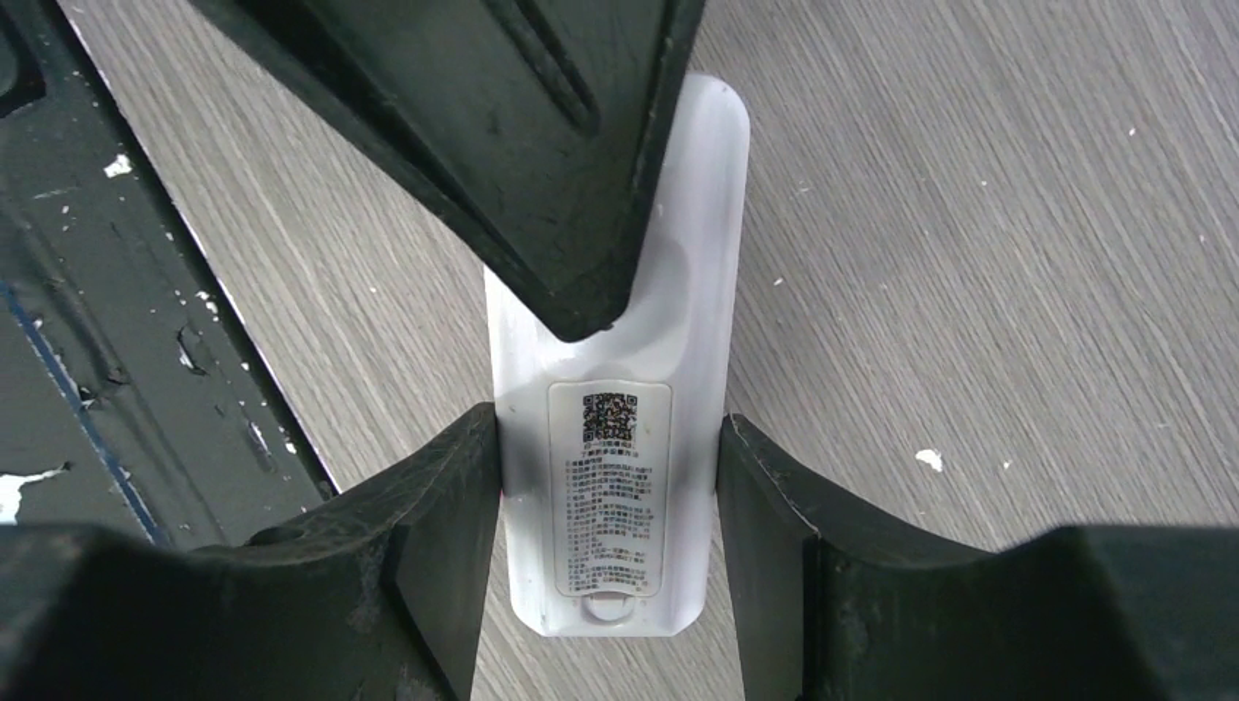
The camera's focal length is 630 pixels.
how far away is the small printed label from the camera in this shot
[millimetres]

125 mm

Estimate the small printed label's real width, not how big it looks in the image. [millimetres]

24 mm

